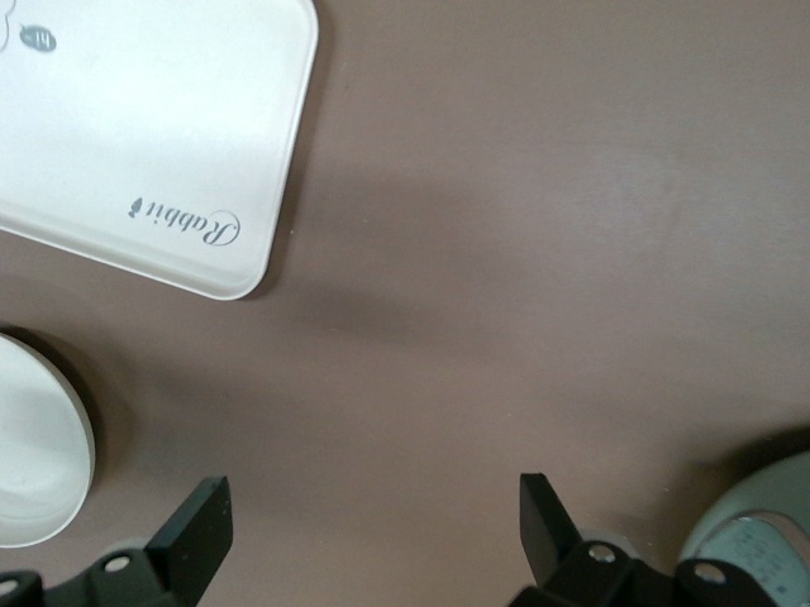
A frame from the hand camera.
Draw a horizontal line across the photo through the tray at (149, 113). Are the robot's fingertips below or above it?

below

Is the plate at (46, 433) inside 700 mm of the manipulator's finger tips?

yes

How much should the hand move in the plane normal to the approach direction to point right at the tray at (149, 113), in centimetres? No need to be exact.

left by 17 and up by 17

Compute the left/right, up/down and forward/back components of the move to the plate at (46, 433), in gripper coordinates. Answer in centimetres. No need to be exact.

left by 29, down by 8 and forward by 24

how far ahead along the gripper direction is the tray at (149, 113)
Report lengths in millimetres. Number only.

205

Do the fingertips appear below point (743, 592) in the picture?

no

